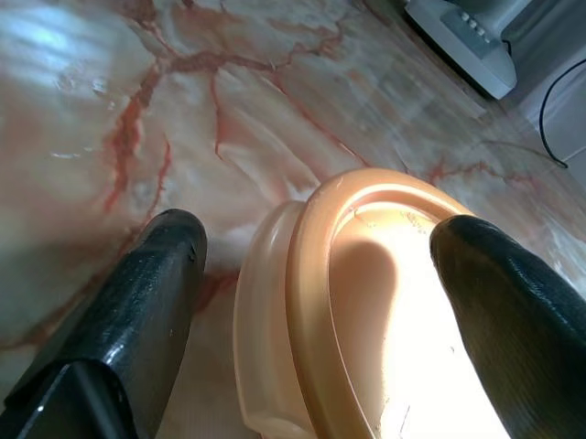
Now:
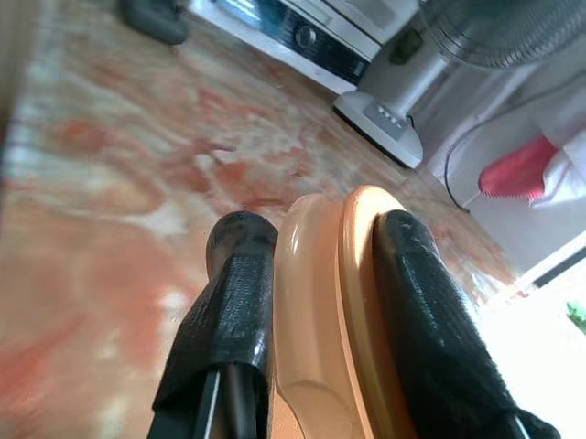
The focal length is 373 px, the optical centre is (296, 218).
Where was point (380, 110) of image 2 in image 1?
[465, 17]
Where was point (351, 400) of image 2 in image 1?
moved
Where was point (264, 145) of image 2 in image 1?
[276, 11]
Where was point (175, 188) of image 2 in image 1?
[83, 3]
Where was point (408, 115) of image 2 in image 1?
[506, 39]
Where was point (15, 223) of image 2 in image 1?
out of view
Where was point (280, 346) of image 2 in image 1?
moved
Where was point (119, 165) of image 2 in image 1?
out of view
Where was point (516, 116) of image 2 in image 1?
out of view
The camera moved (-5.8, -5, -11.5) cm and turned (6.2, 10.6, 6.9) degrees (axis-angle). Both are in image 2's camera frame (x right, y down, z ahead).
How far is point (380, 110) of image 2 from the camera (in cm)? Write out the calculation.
In image 1: (465, 17)
Lens distortion: small
Corrected for the turn = (465, 17) rotated by (-6.2, -10.6, -6.9) degrees = (362, 63)
Parallax in y = 63 - 110 = -47 px
Pixels from centre = 63 - 218 = -155 px
Depth = (focal length · move down - pixels from centre · move ahead) / parallax = (373 · (-5) - (-155) · (-11.5)) / (-47) = (-1865 - 1782.5) / (-47) = -3647.5 / (-47) = 77.6 cm
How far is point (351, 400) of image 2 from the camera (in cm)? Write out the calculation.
In image 1: it moved, so can't triangulate
Depth by eye ≈ 6.4 cm
